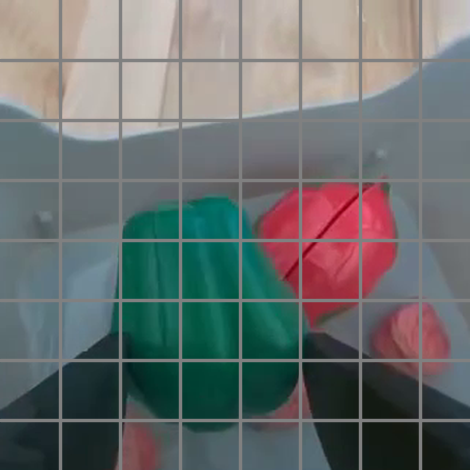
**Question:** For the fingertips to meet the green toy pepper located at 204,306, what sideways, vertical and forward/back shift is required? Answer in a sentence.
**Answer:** To land the fingertips on the green toy pepper located at 204,306, translate the gripper 5 millimetres to the left, 11 millimetres up and 2 millimetres back.

